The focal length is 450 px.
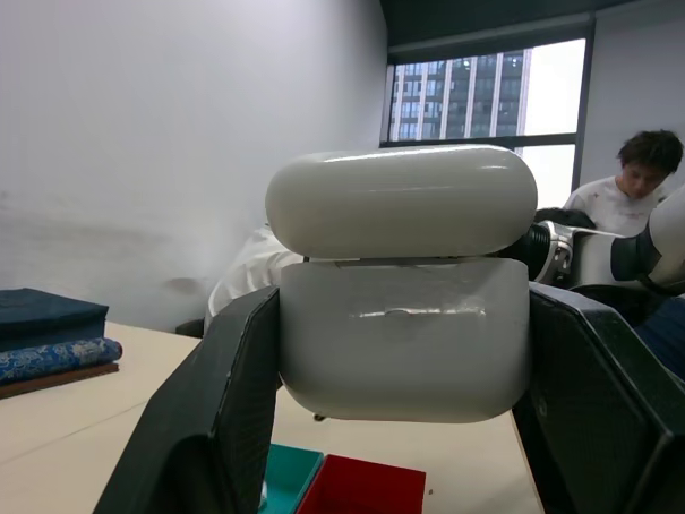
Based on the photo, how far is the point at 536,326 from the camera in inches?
3.45

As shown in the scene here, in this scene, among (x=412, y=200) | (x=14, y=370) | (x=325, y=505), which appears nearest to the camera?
(x=412, y=200)

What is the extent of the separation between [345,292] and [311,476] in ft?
0.838

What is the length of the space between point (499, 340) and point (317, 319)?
3.5cm

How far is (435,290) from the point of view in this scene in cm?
8.8

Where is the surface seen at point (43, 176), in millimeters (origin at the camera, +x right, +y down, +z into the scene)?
(-589, -159, 881)

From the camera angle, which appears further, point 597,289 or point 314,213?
point 597,289

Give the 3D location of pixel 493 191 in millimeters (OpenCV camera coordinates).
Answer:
(27, -12, 81)

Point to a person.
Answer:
[622, 183]

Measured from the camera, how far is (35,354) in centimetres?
53.1

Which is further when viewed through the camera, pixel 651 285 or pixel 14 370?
pixel 14 370

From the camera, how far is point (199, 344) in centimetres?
7.7

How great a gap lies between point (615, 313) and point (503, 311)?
0.019 metres

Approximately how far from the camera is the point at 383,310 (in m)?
0.088

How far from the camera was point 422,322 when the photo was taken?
0.086m

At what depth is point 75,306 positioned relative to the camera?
0.721 m

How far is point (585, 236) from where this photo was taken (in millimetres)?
358

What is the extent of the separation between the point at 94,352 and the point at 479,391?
0.642m
